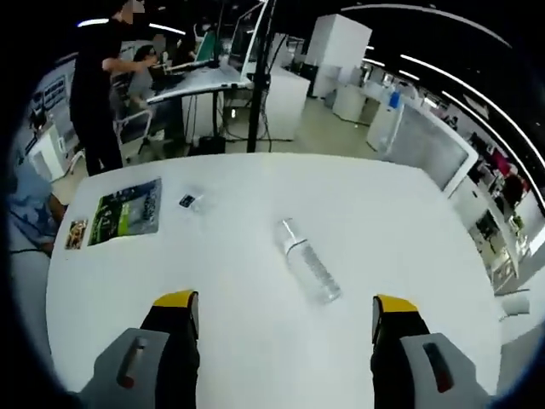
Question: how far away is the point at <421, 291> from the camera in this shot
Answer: 23 cm

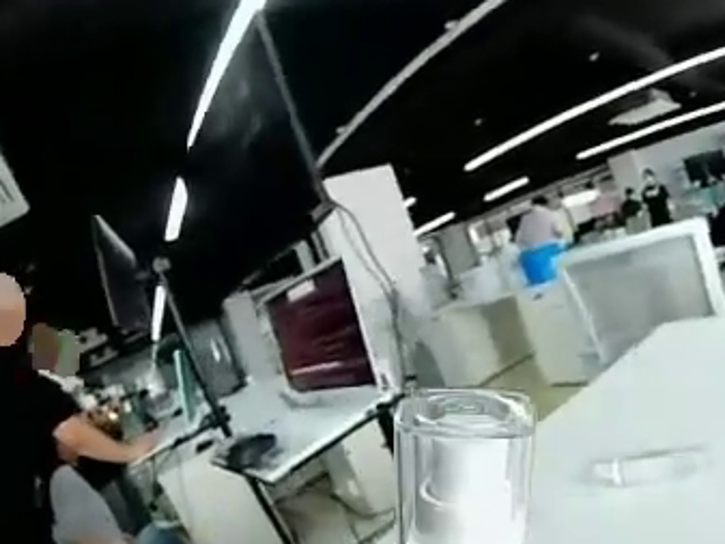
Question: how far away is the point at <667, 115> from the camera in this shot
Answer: 445 cm

